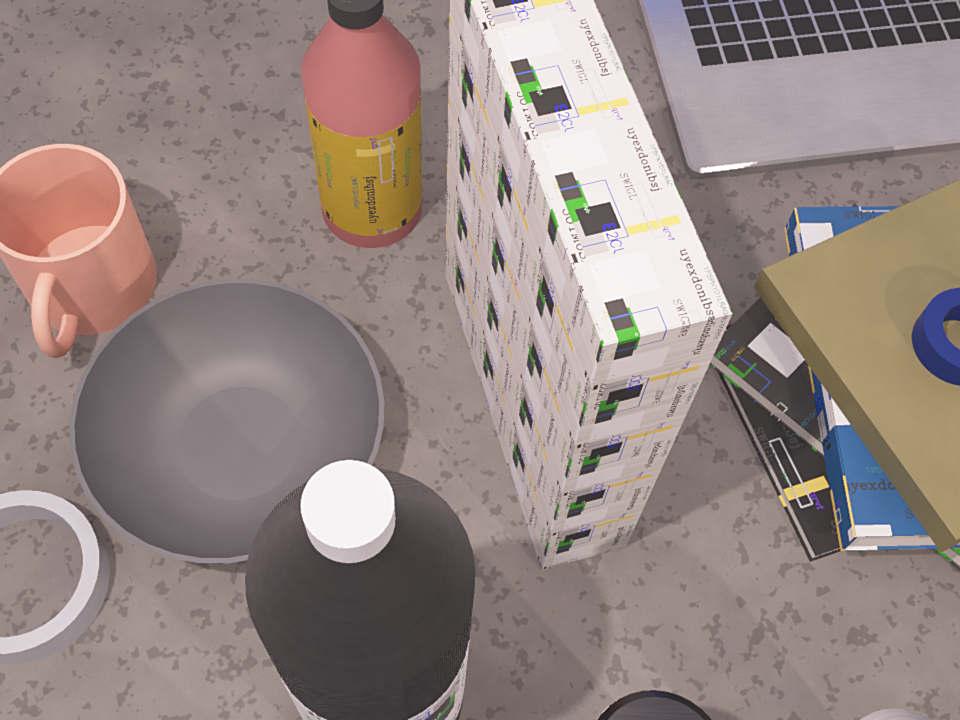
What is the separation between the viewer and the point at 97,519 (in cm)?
70.5

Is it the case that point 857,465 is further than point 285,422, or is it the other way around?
point 285,422

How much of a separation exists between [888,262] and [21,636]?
54.1 centimetres

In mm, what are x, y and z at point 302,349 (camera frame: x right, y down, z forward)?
(-110, -7, 740)

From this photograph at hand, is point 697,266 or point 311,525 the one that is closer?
point 311,525

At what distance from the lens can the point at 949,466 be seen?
65.7cm

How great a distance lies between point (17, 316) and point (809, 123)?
552 mm

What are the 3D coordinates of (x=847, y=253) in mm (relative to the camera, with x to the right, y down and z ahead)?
(221, -64, 718)

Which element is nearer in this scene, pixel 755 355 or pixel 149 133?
pixel 755 355

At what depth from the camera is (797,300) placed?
0.702m

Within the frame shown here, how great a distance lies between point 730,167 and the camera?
0.823 metres

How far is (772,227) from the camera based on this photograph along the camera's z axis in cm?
81.5

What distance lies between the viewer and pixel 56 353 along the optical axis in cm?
70.7

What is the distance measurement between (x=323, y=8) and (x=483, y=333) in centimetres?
33.5

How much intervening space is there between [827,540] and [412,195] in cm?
33.3

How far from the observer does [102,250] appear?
0.695 meters

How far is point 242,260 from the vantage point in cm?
78.9
